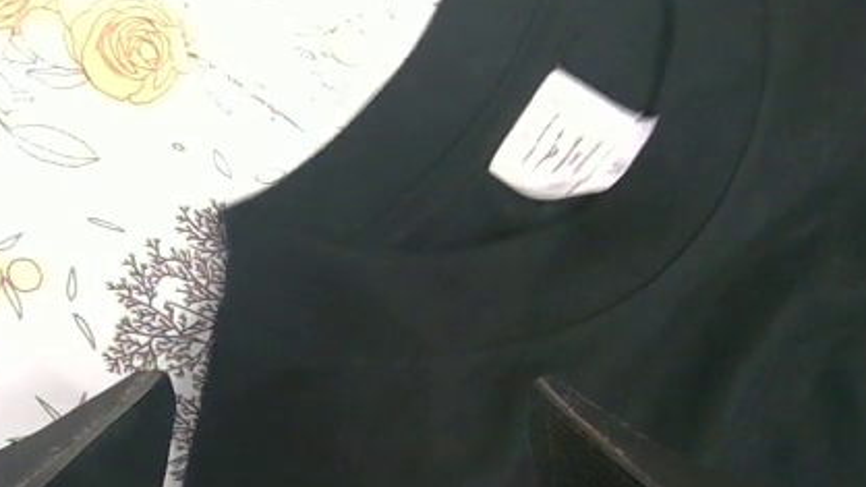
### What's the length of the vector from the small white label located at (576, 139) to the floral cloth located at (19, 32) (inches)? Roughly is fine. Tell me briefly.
5 in or so.

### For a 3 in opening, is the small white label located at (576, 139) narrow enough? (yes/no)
yes

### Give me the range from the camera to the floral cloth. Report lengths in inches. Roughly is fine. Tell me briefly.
Roughly 7 in.

